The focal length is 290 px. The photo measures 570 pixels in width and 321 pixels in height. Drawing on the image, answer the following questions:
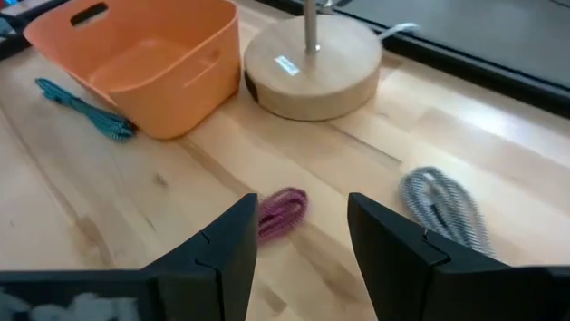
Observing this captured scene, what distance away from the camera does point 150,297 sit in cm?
3.5

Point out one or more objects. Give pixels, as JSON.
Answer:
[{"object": "grey cable", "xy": [443, 201]}, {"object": "magenta cable", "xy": [283, 213]}]

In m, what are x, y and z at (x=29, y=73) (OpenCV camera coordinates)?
(-0.345, -0.117, 0.390)

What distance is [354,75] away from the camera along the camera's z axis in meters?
0.267

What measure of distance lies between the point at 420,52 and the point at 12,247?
0.419 m

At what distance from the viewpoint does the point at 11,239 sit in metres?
0.242

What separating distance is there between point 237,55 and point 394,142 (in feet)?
0.553

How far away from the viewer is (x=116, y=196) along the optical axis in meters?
0.258

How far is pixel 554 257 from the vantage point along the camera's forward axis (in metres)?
0.193

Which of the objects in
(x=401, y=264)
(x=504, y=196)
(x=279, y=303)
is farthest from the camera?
(x=504, y=196)

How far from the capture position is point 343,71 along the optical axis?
0.272 m

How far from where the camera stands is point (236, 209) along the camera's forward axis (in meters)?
0.090

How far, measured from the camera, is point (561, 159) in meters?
0.234

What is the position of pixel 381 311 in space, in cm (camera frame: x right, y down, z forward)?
(2.7, 4.2, 8.2)

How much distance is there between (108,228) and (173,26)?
255 mm

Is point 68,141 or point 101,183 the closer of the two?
point 101,183

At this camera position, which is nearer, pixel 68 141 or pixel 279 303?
pixel 279 303

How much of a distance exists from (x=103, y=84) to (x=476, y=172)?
1.318ft
